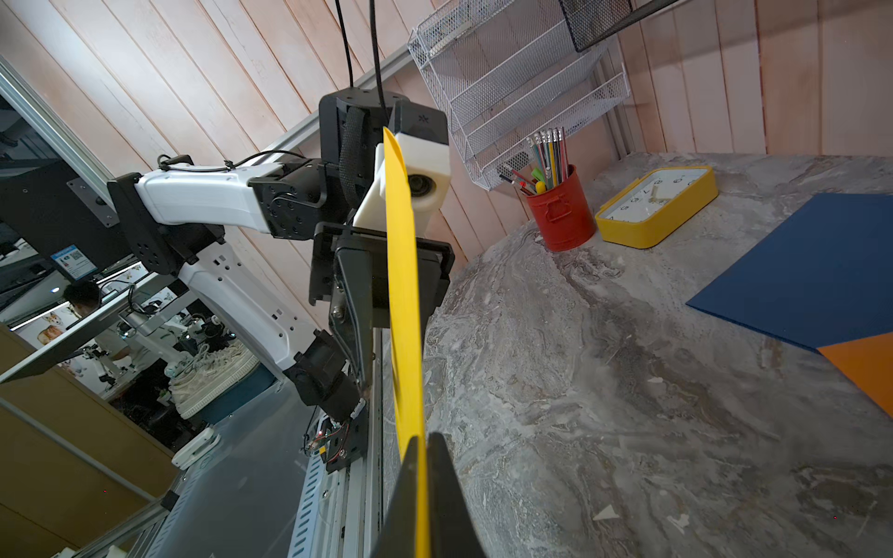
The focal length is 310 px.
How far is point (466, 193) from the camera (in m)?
0.74
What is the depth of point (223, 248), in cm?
43.3
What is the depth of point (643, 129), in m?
0.69
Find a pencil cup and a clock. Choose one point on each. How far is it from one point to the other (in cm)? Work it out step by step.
Pencil cup: pixel (559, 208), depth ≈ 54.0 cm
Clock: pixel (658, 202), depth ≈ 46.3 cm
Difference in the image plane ≈ 11.6 cm
Depth difference = 54.0 - 46.3 = 7.7 cm
Straight-line distance = √(difference in the image plane² + depth difference²) = √(11.6² + 7.7²) = 13.9 cm
